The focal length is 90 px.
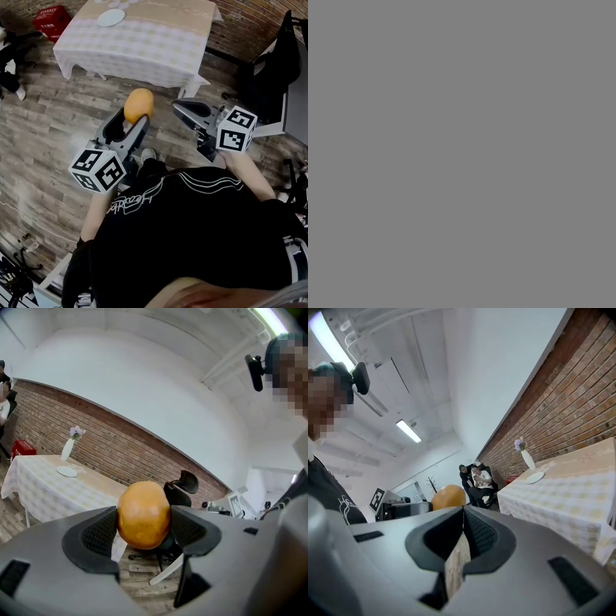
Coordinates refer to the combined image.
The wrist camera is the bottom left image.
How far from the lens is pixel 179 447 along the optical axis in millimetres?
1142

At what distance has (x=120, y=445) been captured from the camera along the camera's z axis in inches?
41.16

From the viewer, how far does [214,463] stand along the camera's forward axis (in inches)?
53.91

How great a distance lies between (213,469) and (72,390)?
7.586ft

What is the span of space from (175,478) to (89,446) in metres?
1.234

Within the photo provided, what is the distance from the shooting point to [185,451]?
1.177 metres

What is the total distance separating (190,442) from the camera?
1188 millimetres

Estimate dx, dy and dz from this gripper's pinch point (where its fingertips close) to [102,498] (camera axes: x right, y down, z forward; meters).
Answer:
(-0.308, 0.177, 0.372)

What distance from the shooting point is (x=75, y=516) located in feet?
0.198

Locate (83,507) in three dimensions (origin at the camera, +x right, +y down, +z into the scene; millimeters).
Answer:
(-322, 217, 321)

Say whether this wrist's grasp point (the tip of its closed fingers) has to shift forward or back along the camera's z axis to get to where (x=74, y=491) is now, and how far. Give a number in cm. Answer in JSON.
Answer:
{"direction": "forward", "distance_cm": 26.1}

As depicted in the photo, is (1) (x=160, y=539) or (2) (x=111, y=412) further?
(2) (x=111, y=412)

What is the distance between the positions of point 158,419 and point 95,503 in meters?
1.039

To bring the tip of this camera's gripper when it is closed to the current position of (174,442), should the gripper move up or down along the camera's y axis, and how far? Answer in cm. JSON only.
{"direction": "up", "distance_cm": 29.7}

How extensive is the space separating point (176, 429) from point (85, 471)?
112.2 cm

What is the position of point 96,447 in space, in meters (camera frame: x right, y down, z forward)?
(-0.694, -0.180, 0.956)

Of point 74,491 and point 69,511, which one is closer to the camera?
point 69,511

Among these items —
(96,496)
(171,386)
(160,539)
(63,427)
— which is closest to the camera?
(160,539)

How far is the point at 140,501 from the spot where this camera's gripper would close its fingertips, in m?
0.016

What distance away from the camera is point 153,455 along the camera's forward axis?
118.3 centimetres

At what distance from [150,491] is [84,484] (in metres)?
0.611

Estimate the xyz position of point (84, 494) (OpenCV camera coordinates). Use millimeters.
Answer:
(-386, 187, 409)

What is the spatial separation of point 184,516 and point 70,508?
500mm

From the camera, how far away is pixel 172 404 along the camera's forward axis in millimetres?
1074

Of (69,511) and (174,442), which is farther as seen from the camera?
(174,442)

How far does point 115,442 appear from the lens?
1.024 m

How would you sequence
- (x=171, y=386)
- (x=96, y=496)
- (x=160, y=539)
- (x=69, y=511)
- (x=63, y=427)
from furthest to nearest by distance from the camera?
(x=171, y=386), (x=63, y=427), (x=96, y=496), (x=69, y=511), (x=160, y=539)
